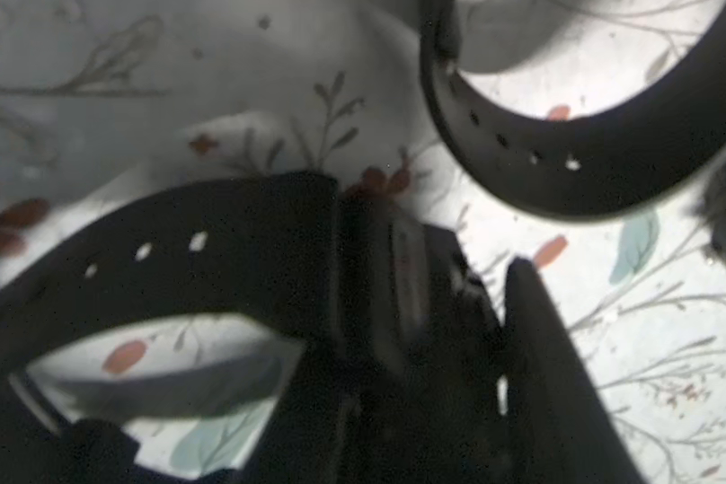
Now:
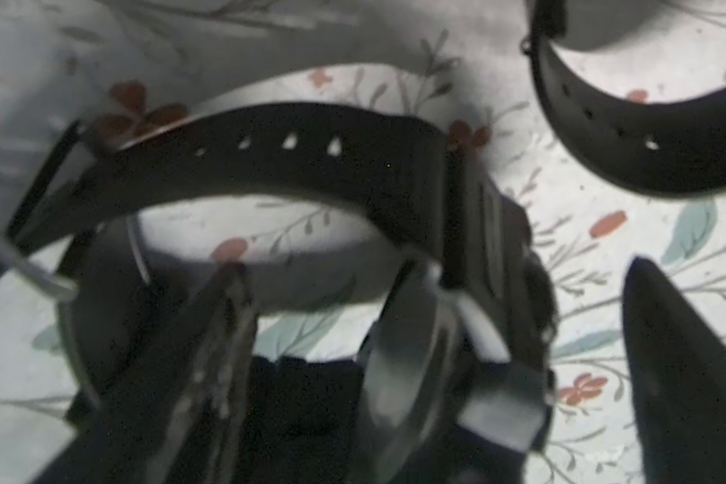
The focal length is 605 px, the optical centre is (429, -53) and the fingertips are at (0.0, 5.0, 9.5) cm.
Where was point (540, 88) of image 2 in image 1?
[440, 125]
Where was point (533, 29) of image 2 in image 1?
[423, 61]
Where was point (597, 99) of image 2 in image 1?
[512, 123]
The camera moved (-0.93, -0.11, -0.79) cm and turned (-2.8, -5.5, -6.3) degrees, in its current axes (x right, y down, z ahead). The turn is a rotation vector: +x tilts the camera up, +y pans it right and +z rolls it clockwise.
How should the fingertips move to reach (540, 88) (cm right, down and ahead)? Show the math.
Same point in image 1: (440, 125)
Lens distortion: small
Without the rotation = (440, 125) rotated by (2.8, 5.5, 6.3) degrees = (480, 97)
Shift in x = 480 − 540 = -60 px
Pixels from centre = 480 − 429 = 51 px
Depth = (focal length × move right − pixels from centre × move ahead) / shift = (605 × (-0.93) − 51 × (-0.79)) / (-60) = (-562.65 − (-40.29)) / (-60) = -522.36 / (-60) = 8.7 cm
Right of the camera = (x − centre x) × depth / focal length = (540 − 429) × 8.7 / 605 = 1.6 cm
Down from the camera = (y − centre y) × depth / focal length = (88 − (-53)) × 8.7 / 605 = 2.0 cm
From the fingertips = (right, down, depth) − fingertips = (1.6, 2.0, 8.7) − (0.0, 5.0, 9.5) = (1.6, -3.0, -0.8) cm
Between the fingers? no
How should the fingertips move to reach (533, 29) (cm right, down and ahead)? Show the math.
Same point in image 1: (423, 61)
Lens distortion: small
Without the rotation = (423, 61) rotated by (2.8, 5.5, 6.3) degrees = (470, 33)
Shift in x = 470 − 533 = -63 px
Pixels from centre = 470 − 429 = 41 px
Depth = (focal length × move right − pixels from centre × move ahead) / shift = (605 × (-0.93) − 41 × (-0.79)) / (-63) = (-562.65 − (-32.39)) / (-63) = -530.26 / (-63) = 8.4 cm
Right of the camera = (x − centre x) × depth / focal length = (533 − 429) × 8.4 / 605 = 1.4 cm
Down from the camera = (y − centre y) × depth / focal length = (29 − (-53)) × 8.4 / 605 = 1.1 cm
From the fingertips = (right, down, depth) − fingertips = (1.4, 1.1, 8.4) − (0.0, 5.0, 9.5) = (1.4, -3.9, -1.1) cm
Between the fingers? no
